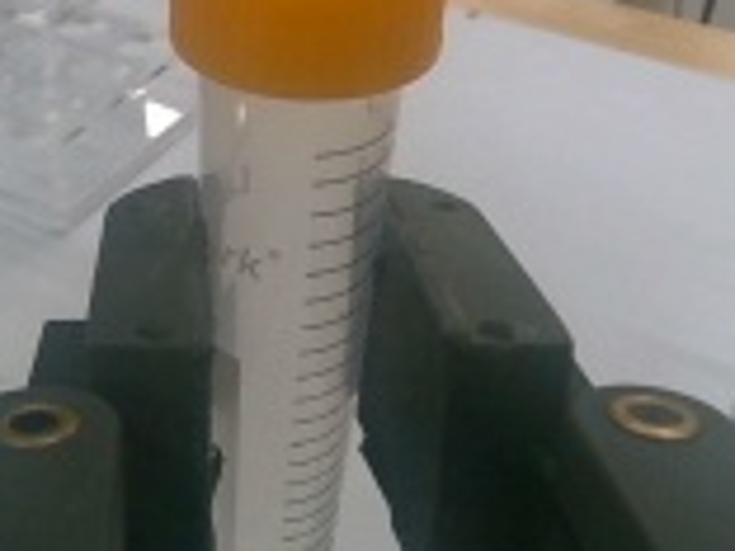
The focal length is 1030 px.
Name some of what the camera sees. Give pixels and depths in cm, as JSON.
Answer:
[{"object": "graduated tube", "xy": [299, 397], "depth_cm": 9.2}]

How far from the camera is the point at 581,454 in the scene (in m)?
0.073

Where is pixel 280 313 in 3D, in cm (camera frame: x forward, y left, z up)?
(8.6, 0.8, -0.3)

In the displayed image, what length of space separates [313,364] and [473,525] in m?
0.019

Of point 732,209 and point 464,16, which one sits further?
point 464,16

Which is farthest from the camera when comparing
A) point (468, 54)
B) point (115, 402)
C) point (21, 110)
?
point (468, 54)

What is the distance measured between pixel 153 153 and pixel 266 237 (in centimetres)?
26.6

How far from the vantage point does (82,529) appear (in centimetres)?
5.9

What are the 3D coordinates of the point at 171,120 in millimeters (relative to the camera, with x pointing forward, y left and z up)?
(351, 69, 54)

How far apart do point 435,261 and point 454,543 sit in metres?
0.023

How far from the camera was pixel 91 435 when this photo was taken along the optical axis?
67 mm

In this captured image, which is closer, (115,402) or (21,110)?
(115,402)

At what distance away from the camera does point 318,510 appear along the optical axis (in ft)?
0.335

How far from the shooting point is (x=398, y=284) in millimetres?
88

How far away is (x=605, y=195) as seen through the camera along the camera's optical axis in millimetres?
356

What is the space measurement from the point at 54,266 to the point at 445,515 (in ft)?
0.758

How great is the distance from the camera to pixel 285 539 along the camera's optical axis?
10.2cm

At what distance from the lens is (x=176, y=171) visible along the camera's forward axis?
335mm
